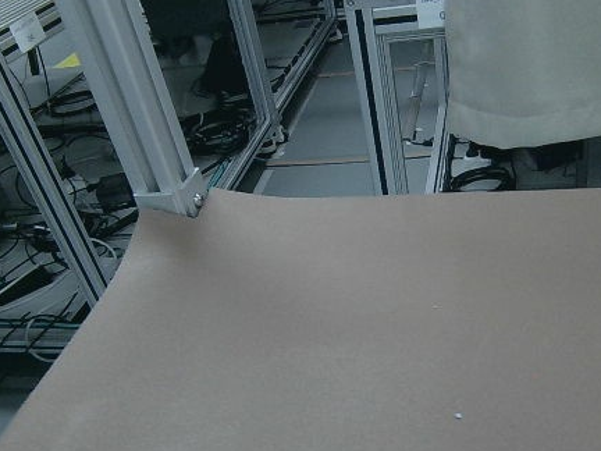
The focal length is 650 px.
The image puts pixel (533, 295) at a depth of 30.2 centimeters.
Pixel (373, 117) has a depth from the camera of 101.7 centimeters.
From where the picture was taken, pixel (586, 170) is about 122.3 centimeters away.
